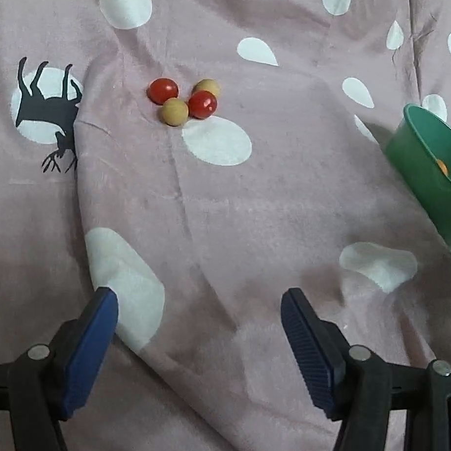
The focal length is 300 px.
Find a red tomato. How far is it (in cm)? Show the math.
Location: (162, 89)
Edges: (148, 97), (176, 83)
Size in the image = sqrt((176 - 148)^2 + (97 - 83)^2) = 31 px
Physical size ≈ 3.0 cm
Depth = focal length * physical size / size in the image = 300 * 3.0 / 31 = 29.0 cm
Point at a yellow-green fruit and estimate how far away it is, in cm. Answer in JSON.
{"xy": [173, 111], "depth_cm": 26.4}
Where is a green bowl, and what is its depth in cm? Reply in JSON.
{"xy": [421, 140], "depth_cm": 23.1}
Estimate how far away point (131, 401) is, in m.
0.13
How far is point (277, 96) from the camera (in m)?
0.33
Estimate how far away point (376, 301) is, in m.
0.17
